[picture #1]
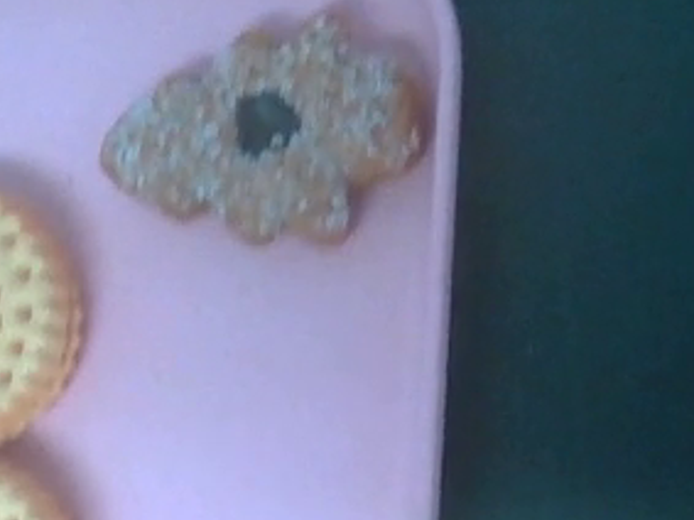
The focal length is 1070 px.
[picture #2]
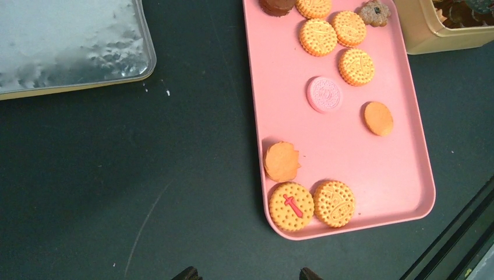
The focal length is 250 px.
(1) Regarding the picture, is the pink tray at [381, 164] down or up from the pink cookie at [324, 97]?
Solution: down
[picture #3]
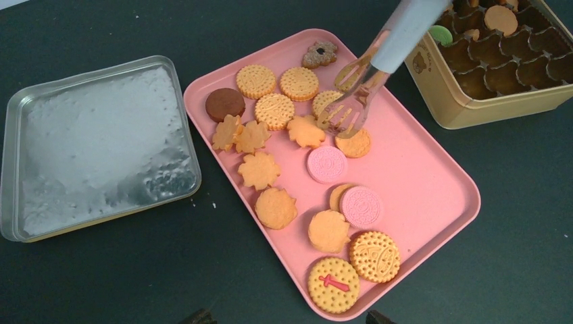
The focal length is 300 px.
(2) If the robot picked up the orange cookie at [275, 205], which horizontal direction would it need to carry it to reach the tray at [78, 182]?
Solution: left
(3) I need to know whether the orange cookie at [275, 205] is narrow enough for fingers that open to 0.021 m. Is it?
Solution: nope
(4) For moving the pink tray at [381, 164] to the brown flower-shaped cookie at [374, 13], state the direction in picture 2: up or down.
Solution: up
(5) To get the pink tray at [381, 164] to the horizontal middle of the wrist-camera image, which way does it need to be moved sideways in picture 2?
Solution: left
